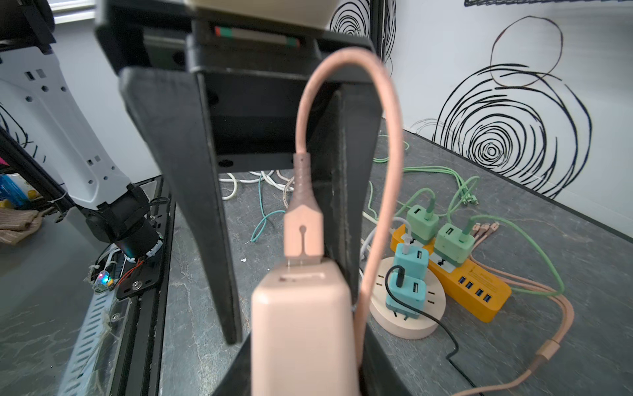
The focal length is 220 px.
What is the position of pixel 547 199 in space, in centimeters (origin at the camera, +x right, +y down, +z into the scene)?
(48.0, 0.5, 44.6)

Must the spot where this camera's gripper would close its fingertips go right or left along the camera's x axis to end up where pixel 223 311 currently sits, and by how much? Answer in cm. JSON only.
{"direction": "left", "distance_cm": 2.5}

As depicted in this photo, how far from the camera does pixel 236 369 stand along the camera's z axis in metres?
0.063

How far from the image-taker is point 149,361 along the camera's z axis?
0.311m

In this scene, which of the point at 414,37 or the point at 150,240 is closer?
the point at 150,240

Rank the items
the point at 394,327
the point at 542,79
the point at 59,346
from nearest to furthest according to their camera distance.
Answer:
the point at 394,327, the point at 59,346, the point at 542,79

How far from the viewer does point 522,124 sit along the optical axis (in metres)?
0.470

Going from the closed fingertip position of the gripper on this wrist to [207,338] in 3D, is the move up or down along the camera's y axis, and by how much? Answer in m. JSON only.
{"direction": "down", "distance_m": 0.143}

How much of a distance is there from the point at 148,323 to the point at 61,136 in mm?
275

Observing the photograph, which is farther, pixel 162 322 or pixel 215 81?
pixel 162 322

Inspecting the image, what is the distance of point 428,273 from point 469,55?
51.2 cm

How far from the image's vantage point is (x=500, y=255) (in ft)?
1.167

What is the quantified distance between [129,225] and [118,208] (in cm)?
3.5

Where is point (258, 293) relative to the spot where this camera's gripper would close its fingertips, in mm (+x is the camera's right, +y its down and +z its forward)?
(-11, -28, -40)

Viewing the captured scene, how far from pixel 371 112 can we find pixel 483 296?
32.2 centimetres

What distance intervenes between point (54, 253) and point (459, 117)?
1.032 meters

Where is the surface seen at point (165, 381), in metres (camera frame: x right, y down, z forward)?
(-0.188, 0.226, 0.288)

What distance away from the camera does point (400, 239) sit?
14.50 inches

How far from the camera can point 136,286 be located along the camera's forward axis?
1.263ft

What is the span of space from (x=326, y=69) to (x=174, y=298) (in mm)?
432

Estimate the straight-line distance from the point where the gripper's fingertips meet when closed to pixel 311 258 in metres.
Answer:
0.035

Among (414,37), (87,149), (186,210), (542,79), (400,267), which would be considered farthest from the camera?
(414,37)

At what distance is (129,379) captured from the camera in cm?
29.3

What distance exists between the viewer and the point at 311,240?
7.7 centimetres

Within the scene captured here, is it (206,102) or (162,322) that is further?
(162,322)

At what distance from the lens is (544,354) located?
25.4 cm

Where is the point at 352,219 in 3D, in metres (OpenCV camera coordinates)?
(0.016, 0.008, 0.082)
